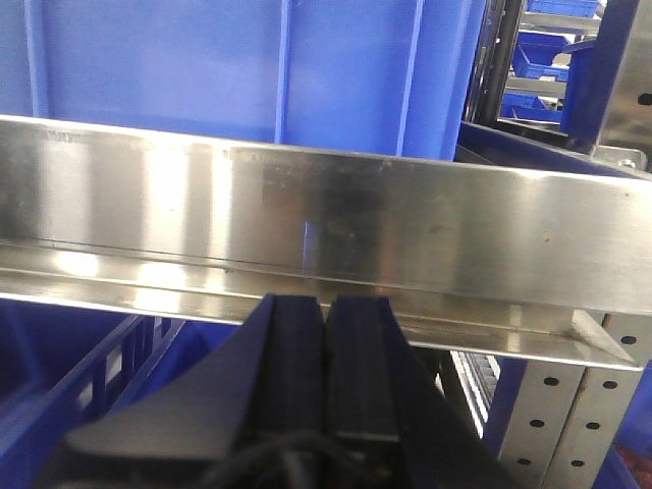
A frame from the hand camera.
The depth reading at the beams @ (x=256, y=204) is 25.0 centimeters.
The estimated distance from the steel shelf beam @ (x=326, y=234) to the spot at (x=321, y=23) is 10.6 centimeters.
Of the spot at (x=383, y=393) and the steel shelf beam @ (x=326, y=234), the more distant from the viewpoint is the steel shelf beam @ (x=326, y=234).
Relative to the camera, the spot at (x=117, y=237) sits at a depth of 26.2 centimeters.
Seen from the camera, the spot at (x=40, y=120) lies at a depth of 24.4 centimeters.
